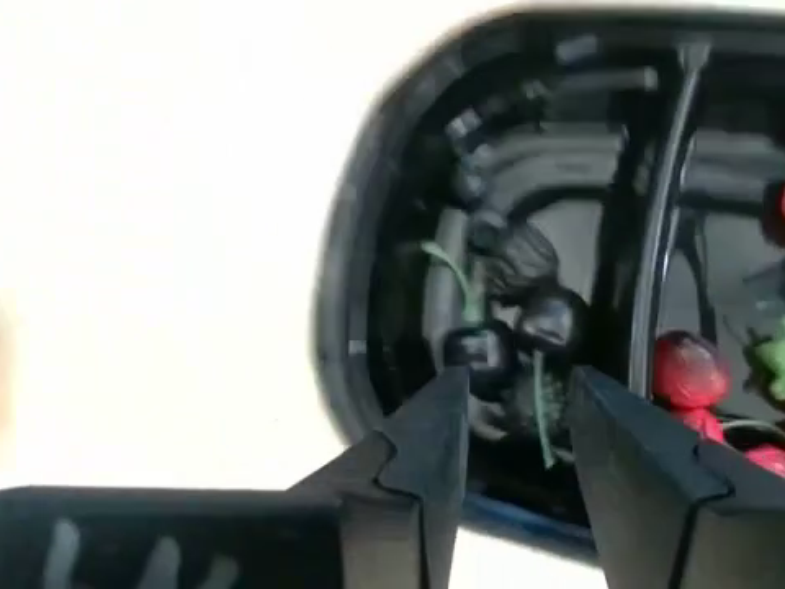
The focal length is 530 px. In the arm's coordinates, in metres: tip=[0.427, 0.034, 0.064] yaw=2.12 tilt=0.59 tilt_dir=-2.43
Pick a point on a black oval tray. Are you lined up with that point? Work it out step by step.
Black oval tray: pixel (354, 311)
Spot straight below the gripper: (519, 403)
Offset right in the image ≈ -0.045 m
Offset up in the image ≈ 0.025 m
Image right, in the arm's axes = (cos(yaw), sin(yaw)) = (cos(2.12), sin(2.12)) = (-0.522, 0.853)
Image up, in the arm's axes = (-sin(yaw), cos(yaw)) = (-0.853, -0.522)
Move = offset right * image right + offset up * image up = -0.045 * (-0.522, 0.853) + 0.025 * (-0.853, -0.522) = (0.002, -0.051) m
Goal = tip + move = (0.427, 0.034) + (0.002, -0.051) = (0.429, -0.017) m
Length of the move = sqrt(0.002^2 + (-0.051)^2) = 0.051 m
Lined up (within 0.02 m)? 0.051 >= 0.02, so no
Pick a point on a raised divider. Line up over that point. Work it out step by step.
Raised divider: pixel (668, 229)
Spot straight below the gripper: (519, 403)
Offset right in the image ≈ 0.042 m
Offset up in the image ≈ 0.045 m
Image right, in the arm's axes = (cos(yaw), sin(yaw)) = (cos(2.12), sin(2.12)) = (-0.522, 0.853)
Image up, in the arm's axes = (-sin(yaw), cos(yaw)) = (-0.853, -0.522)
Move = offset right * image right + offset up * image up = 0.042 * (-0.522, 0.853) + 0.045 * (-0.853, -0.522) = (-0.060, 0.012) m
Goal = tip + move = (0.427, 0.034) + (-0.060, 0.012) = (0.367, 0.046) m
Length of the move = sqrt((-0.060)^2 + 0.012^2) = 0.061 m
Lined up before moving (within 0.02 m)? 0.061 >= 0.02, so no
